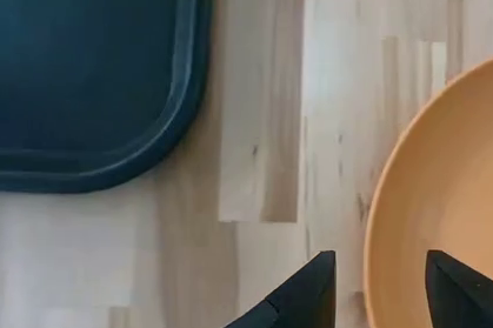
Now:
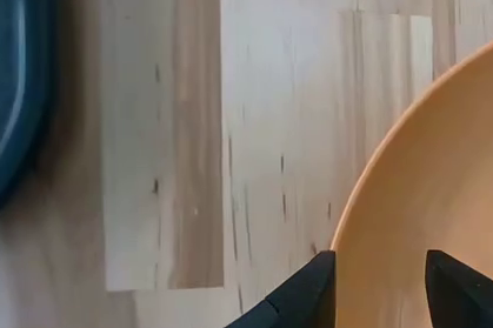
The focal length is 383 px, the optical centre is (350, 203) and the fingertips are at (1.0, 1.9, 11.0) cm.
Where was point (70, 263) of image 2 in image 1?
[195, 202]
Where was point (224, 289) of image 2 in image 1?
[296, 226]
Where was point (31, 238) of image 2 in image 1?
[171, 184]
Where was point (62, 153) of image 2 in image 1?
[196, 127]
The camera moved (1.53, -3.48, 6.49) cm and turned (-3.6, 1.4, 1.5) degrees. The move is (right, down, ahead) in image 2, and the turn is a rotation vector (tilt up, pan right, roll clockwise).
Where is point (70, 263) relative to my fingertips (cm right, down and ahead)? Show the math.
Same point in image 1: (195, 202)
Lens distortion: small
Without the rotation = (195, 202) rotated by (3.6, -1.4, -1.5) degrees = (183, 182)
Shift in x = 183 - 70 = 113 px
Pixels from centre = 183 - 350 = -167 px
Depth = (focal length * move right - pixels from centre * move ahead) / shift = (383 * 1.53 - (-167) * 6.49) / 113 = (585.99 - (-1083.83)) / 113 = 1669.82 / 113 = 14.8 cm
Right of the camera: about -11.0 cm
Down from the camera: about 2.4 cm
From the fingertips = (right, down, depth) - fingertips = (-11.0, 2.4, 14.8) - (1.0, 1.9, 11.0) = (-12.0, 0.5, 3.8) cm
Between the fingers? no
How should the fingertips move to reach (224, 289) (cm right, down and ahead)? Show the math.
Same point in image 1: (296, 226)
Lens distortion: small
Without the rotation = (296, 226) rotated by (3.6, -1.4, -1.5) degrees = (287, 203)
Shift in y = 203 - 289 = -86 px
Pixels from centre = 203 - 203 = 0 px
Depth = (focal length * move down - pixels from centre * move ahead) / shift = (383 * (-3.48) - 0 * 6.49) / (-86) = (-1332.84 - 0) / (-86) = -1332.84 / (-86) = 15.5 cm
Right of the camera = (x - centre x) * depth / focal length = (224 - 350) * 15.5 / 383 = -5.1 cm
Down from the camera = (y - centre y) * depth / focal length = (289 - 203) * 15.5 / 383 = 3.5 cm
From the fingertips = (right, down, depth) - fingertips = (-5.1, 3.5, 15.5) - (1.0, 1.9, 11.0) = (-6.1, 1.6, 4.5) cm
Between the fingers? no
